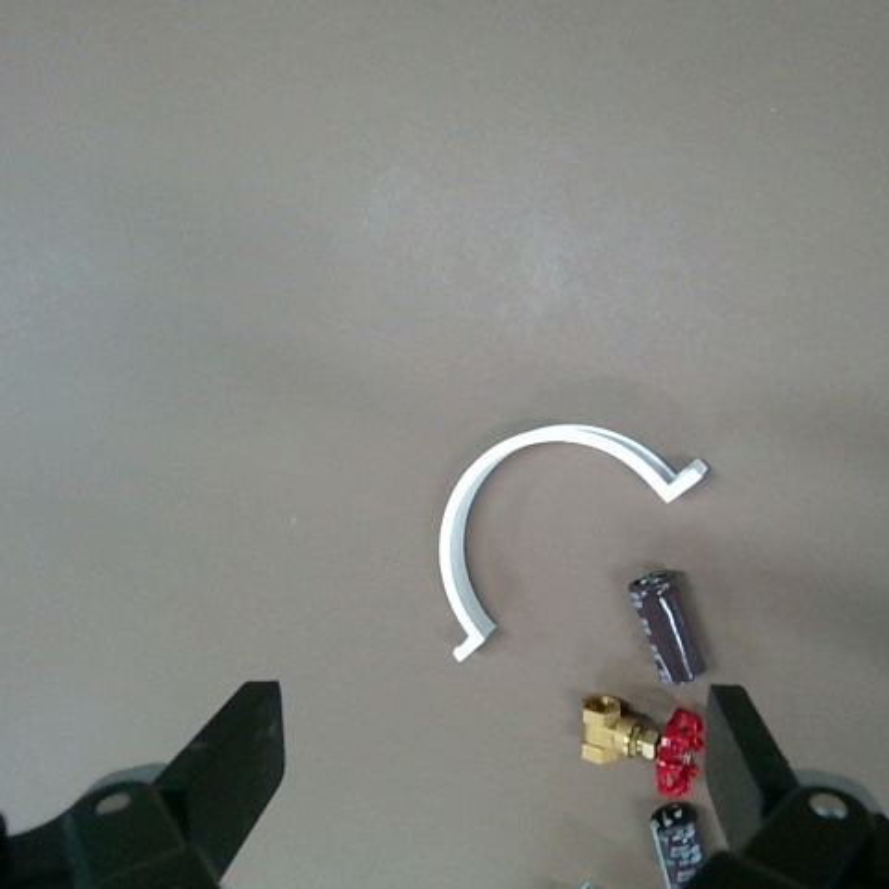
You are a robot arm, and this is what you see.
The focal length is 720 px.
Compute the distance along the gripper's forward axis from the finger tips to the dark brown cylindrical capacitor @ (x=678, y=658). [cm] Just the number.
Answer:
24.7
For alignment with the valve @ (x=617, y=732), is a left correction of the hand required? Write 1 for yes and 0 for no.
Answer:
0
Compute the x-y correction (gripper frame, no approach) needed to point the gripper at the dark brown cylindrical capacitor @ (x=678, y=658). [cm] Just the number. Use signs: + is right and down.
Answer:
(9.1, 8.0)
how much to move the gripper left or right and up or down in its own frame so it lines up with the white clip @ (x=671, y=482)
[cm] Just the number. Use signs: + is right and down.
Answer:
(8.5, -2.4)
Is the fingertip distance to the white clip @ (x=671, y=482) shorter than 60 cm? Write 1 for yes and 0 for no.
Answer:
1
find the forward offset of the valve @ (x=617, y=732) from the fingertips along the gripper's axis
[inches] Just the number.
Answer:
10.4
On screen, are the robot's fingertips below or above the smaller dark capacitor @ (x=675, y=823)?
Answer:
above
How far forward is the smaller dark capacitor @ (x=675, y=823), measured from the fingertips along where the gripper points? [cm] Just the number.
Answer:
25.9
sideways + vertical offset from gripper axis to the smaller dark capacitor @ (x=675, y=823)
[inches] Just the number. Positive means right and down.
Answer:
(3.7, 7.5)
